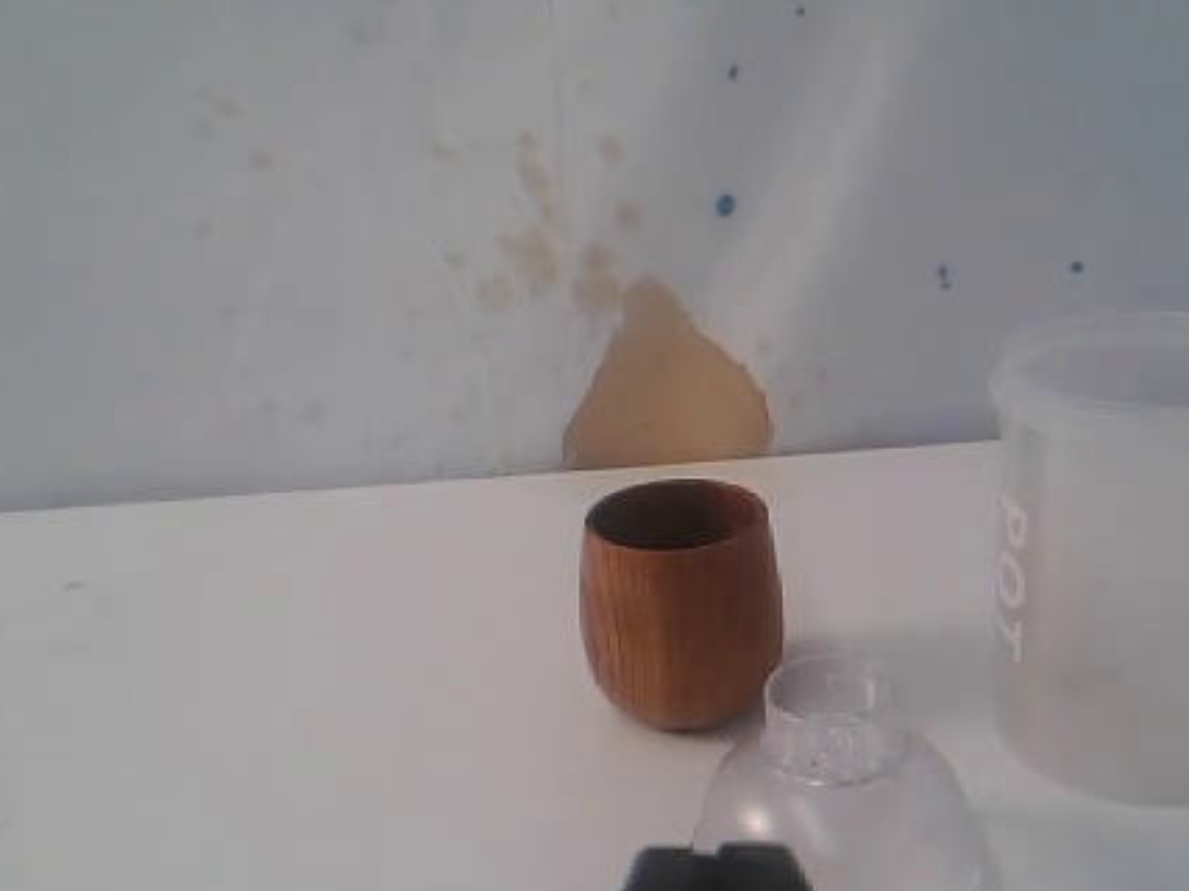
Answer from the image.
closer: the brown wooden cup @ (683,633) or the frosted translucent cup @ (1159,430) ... frosted translucent cup
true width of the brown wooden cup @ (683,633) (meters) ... 0.07
